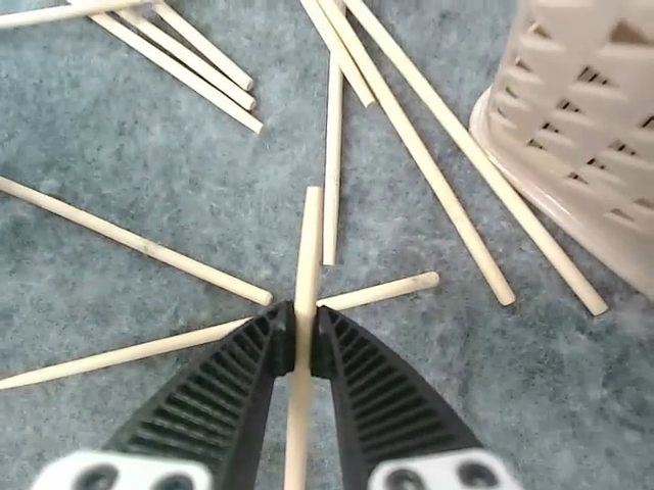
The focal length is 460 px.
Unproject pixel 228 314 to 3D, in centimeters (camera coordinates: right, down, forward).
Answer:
(-4.4, 2.8, 18.6)

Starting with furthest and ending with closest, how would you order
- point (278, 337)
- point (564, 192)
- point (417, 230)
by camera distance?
point (417, 230) > point (564, 192) > point (278, 337)

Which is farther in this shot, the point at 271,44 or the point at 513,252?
the point at 271,44

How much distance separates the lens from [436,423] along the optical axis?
0.295ft

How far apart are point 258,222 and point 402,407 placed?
11.5 cm

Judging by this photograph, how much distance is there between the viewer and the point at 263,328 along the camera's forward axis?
121 millimetres

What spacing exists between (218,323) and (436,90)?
12.8cm

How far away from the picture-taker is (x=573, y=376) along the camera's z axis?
162 millimetres

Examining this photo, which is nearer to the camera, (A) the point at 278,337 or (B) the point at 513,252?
(A) the point at 278,337

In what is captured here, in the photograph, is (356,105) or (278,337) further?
(356,105)

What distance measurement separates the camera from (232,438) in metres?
0.085

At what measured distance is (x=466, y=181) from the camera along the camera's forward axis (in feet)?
0.582

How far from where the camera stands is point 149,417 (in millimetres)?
89

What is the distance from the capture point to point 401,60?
18.7 centimetres

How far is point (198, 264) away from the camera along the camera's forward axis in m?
0.189

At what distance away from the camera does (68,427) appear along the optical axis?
190 mm

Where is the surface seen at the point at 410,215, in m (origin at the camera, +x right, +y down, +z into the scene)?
(0.028, -0.012, 0.179)

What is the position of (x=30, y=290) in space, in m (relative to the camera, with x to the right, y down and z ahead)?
(-0.135, 0.020, 0.203)

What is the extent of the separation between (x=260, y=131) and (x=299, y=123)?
0.056 feet

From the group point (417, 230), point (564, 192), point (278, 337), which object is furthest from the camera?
point (417, 230)

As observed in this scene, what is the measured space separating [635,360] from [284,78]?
0.171m

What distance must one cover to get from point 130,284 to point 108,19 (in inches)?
5.02

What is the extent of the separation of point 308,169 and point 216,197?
0.041 meters
